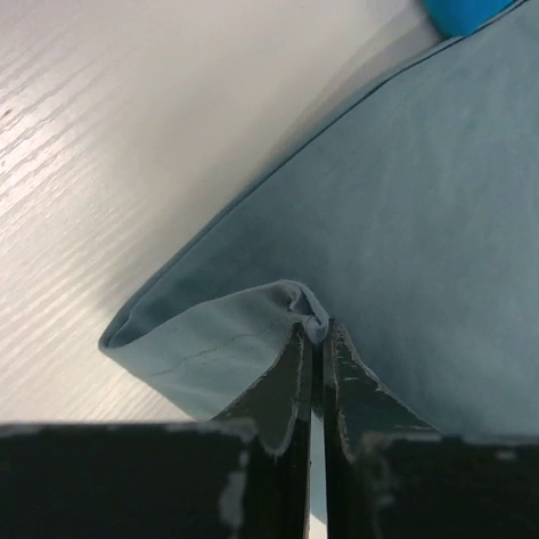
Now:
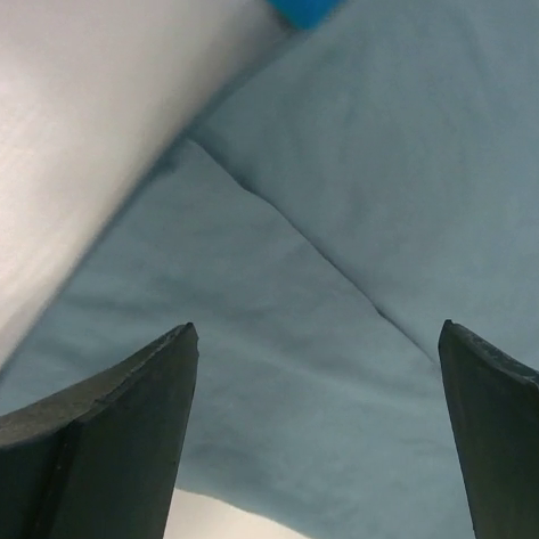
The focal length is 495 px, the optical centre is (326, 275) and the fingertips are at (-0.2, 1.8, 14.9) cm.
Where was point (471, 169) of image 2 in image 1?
out of view
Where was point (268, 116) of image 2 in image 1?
[405, 110]
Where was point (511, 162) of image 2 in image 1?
out of view
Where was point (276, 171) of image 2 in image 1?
[402, 158]
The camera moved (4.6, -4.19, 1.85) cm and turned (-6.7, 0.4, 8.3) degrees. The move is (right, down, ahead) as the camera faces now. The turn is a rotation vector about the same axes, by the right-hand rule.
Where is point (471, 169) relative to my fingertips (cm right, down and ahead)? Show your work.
Match in image 1: out of view, so can't triangulate
Depth by eye ~ 25.4 cm
Right of the camera = (x - centre x) * depth / focal length = (471 - 326) * 25.4 / 495 = 7.4 cm
Down from the camera = (y - centre y) * depth / focal length = (169 - 275) * 25.4 / 495 = -5.4 cm
Offset = (right, down, depth) - fingertips = (7.4, -5.4, 25.4) - (-0.2, 1.8, 14.9) = (7.6, -7.2, 10.5) cm
Between the fingers? no
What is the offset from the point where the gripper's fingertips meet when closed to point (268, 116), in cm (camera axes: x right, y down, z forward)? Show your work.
Match in image 1: (405, 110)
Lens distortion: small
With the camera's turn undone = (405, 110) rotated by (6.7, -0.4, -8.3) degrees = (375, 33)
Shift in x = 375 - 268 = 107 px
Pixels from centre = 375 - 326 = 49 px
Depth = (focal length * move right - pixels from centre * move ahead) / shift = (495 * 4.6 - 49 * 1.85) / 107 = (2277 - 90.65) / 107 = 2186.35 / 107 = 20.4 cm
Right of the camera = (x - centre x) * depth / focal length = (268 - 326) * 20.4 / 495 = -2.4 cm
Down from the camera = (y - centre y) * depth / focal length = (116 - 275) * 20.4 / 495 = -6.6 cm
Offset = (right, down, depth) - fingertips = (-2.4, -6.6, 20.4) - (-0.2, 1.8, 14.9) = (-2.2, -8.4, 5.5) cm
Between the fingers? no
